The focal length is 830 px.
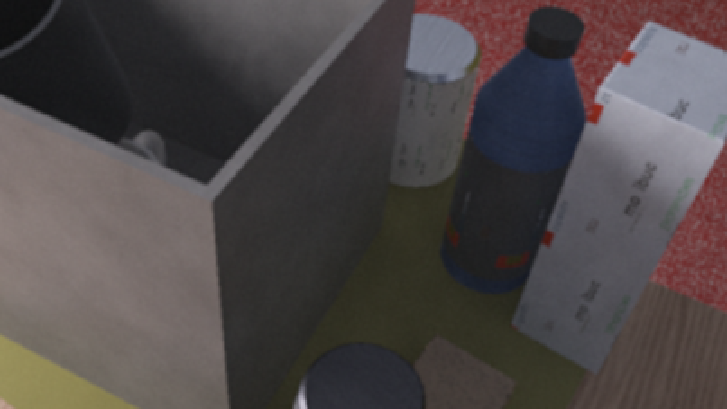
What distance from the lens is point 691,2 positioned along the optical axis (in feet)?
7.104

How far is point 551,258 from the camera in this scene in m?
0.488

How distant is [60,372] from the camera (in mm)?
502

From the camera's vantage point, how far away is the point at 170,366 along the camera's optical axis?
42.9cm

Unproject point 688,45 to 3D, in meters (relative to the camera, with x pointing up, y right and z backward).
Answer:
(0.081, 0.166, -0.425)

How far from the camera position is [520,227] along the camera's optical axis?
1.689 ft

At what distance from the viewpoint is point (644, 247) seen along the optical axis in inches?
17.43

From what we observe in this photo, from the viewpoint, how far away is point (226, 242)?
34.0 centimetres

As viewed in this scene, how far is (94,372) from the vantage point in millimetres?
484

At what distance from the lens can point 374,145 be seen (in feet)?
1.616
